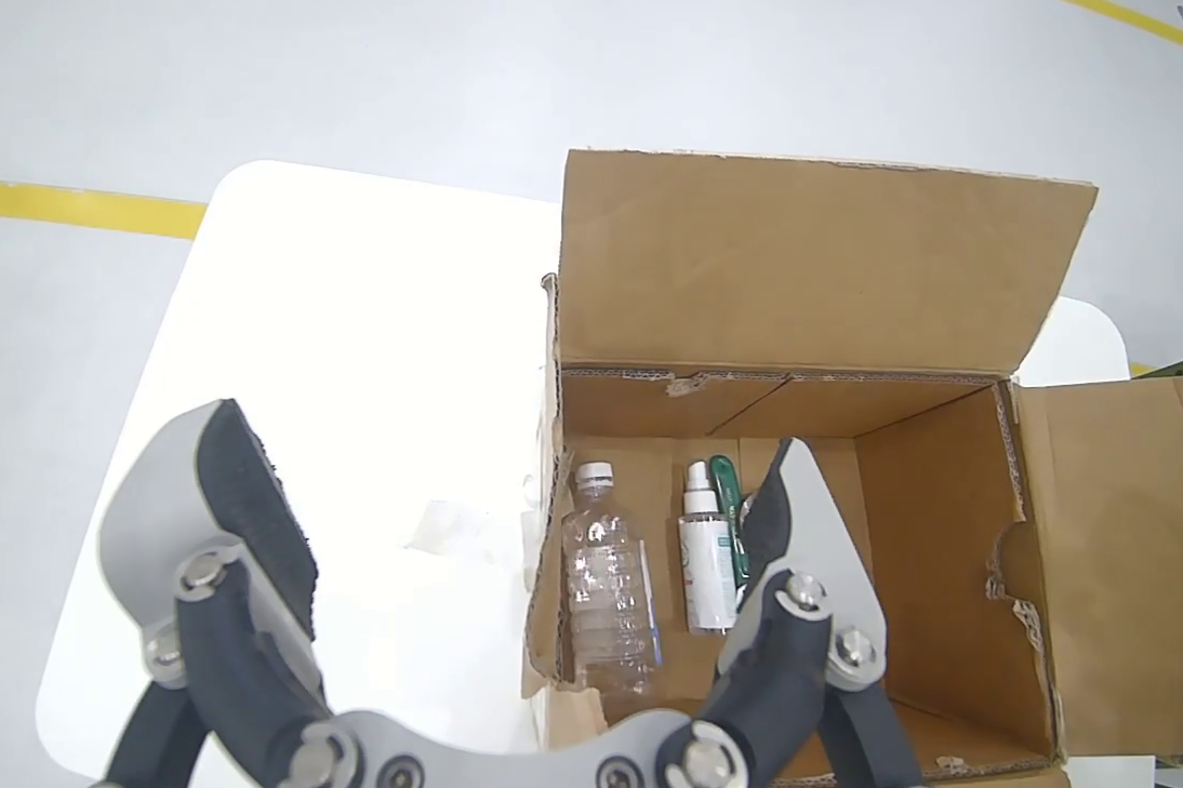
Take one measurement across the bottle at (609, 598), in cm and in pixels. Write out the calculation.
True span ≈ 17.5 cm
Opposite edges: (597, 461), (619, 697)
Span in the image = √((619 − 597)² + (697 − 461)²) = 237 px
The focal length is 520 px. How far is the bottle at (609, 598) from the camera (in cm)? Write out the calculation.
Distance = focal length × true span / span in the image = 520 × 17.5 / 237 = 38.4 cm
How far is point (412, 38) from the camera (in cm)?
134.8
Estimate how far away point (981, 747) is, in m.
0.290
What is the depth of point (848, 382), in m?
0.330
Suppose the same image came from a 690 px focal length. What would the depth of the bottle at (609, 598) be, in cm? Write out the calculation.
Distance = focal length × true span / span in the image = 690 × 17.5 / 237 = 50.9 cm
